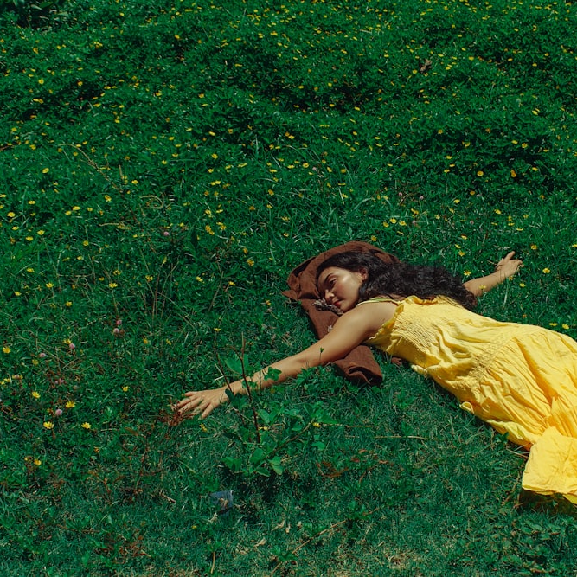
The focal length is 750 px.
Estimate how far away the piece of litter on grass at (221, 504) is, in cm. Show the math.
Edge pixels: (221, 490), (221, 514)
Physical size ≈ 11.7 cm
Size in pixels = 514 - 490 = 24 px
Distance = focal length · physical size / size in pixels = 750 · 11.7 / 24 = 365.6 cm
